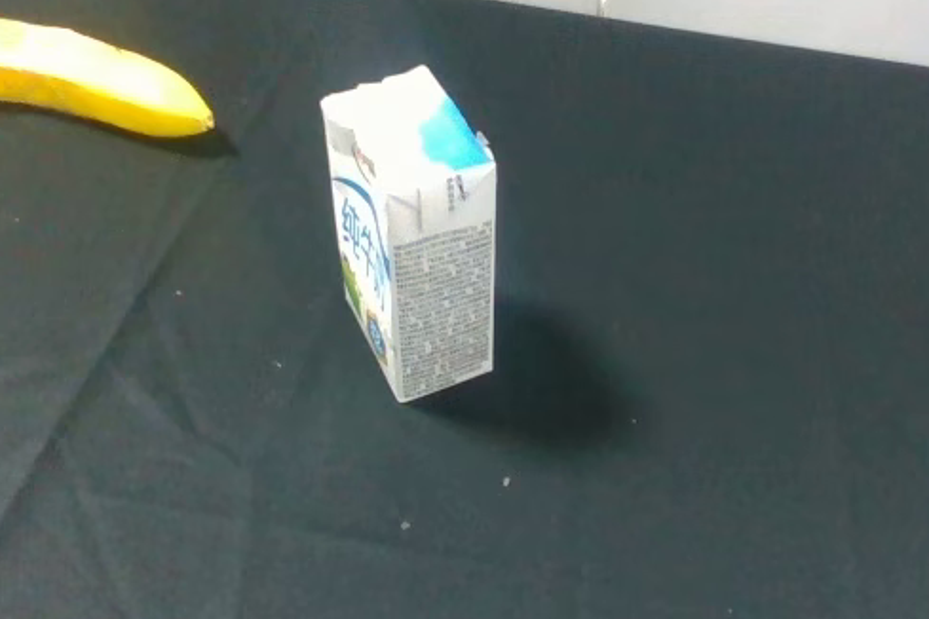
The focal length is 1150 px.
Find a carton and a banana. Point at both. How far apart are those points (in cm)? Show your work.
Carton: at (415, 230), depth: about 39.4 cm
Banana: at (69, 78), depth: about 55.0 cm
Offset in the image plane: about 20.4 cm
Depth offset = 55.0 - 39.4 = 15.6 cm
Straight-line distance = sqrt(offset in the image plane^2 + depth offset^2) = sqrt(20.4^2 + 15.6^2) = 25.7 cm
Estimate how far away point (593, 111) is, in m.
0.604
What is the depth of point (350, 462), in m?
0.447
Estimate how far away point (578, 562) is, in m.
0.426
